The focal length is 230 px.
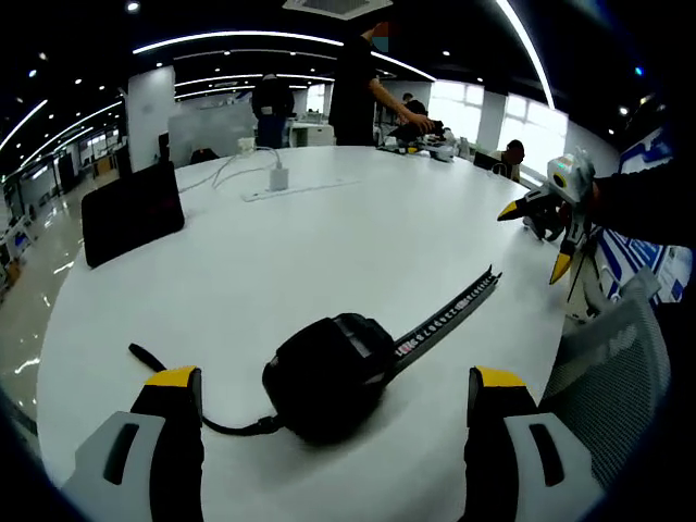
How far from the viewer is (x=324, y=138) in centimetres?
310.4

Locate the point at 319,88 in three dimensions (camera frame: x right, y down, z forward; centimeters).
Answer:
(-71.0, -508.0, 513.1)

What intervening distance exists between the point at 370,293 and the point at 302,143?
11.224ft

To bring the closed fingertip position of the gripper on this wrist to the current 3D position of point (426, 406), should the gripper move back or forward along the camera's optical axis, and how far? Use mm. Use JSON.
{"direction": "forward", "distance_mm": 48}

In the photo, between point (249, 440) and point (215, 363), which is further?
point (215, 363)

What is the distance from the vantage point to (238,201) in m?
0.465

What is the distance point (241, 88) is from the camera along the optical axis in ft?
13.872

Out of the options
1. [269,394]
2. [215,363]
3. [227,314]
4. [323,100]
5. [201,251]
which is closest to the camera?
[269,394]

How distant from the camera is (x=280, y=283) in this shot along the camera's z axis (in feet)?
0.895

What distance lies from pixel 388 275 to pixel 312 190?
0.340m

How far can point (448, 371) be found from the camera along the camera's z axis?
0.192 meters

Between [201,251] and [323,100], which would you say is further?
[323,100]

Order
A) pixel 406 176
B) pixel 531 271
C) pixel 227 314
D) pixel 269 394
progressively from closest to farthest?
pixel 269 394 → pixel 227 314 → pixel 531 271 → pixel 406 176

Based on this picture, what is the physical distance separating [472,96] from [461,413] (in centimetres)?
573.1

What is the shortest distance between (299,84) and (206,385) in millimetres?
7272

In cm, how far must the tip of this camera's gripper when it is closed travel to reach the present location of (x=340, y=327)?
2.7

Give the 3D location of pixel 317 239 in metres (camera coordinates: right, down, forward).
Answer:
(-0.042, -0.042, 0.359)

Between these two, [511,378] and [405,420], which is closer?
[511,378]

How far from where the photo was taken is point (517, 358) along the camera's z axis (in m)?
0.199

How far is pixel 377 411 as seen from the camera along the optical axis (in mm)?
159

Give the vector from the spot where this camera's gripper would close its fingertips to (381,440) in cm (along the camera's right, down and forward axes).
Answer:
(2.5, 7.5, 2.2)

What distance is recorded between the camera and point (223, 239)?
13.30 inches

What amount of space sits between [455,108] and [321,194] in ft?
17.907

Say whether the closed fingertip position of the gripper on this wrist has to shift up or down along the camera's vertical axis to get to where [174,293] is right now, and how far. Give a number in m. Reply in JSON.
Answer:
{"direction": "up", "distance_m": 0.025}

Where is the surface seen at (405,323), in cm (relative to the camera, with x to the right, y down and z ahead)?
(6.6, 6.2, 24.0)

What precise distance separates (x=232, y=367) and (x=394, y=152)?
1.340 metres

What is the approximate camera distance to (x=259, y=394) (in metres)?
0.160
